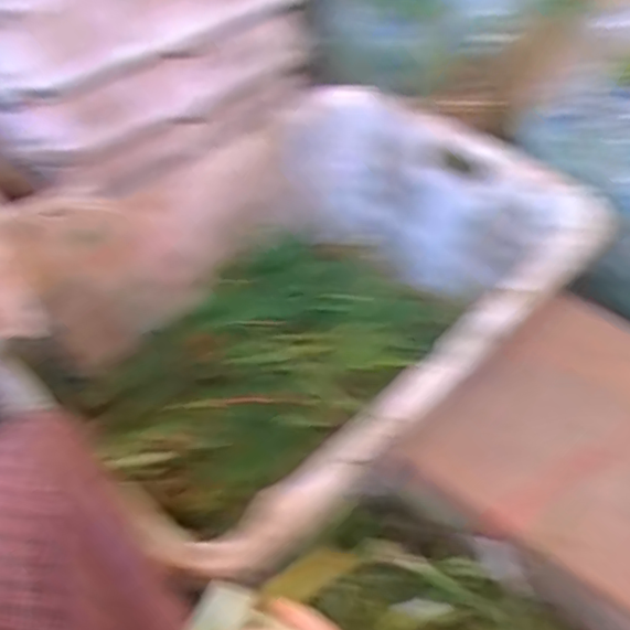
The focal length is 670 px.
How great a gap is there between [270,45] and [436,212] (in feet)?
1.144

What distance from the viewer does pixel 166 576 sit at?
537 millimetres

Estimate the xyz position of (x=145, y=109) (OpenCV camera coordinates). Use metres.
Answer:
(-0.215, -0.259, 0.897)

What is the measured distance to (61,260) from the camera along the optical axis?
29.14 inches

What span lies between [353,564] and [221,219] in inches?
21.83

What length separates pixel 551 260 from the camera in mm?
839

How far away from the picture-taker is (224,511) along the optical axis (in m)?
0.746

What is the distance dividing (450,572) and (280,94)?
692 millimetres

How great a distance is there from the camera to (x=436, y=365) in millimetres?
706

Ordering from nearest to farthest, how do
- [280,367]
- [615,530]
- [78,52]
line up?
1. [615,530]
2. [78,52]
3. [280,367]

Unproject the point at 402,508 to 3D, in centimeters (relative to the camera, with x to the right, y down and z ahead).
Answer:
(10.0, 22.1, 75.1)

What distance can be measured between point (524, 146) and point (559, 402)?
17.38 inches

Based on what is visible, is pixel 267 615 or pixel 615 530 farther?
pixel 615 530

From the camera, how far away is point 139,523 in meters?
0.552

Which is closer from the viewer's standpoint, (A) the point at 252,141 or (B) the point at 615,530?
(B) the point at 615,530

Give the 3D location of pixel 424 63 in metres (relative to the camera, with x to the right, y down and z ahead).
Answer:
(0.164, -0.371, 1.032)

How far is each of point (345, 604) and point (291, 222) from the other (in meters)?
0.634

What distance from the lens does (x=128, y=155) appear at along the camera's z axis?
0.912m

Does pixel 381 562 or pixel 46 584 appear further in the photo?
pixel 381 562

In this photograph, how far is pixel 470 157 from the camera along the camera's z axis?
1.026 metres

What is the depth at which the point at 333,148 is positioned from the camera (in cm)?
106.6

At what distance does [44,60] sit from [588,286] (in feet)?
2.502

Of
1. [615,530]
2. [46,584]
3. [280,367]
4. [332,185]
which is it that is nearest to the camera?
[46,584]
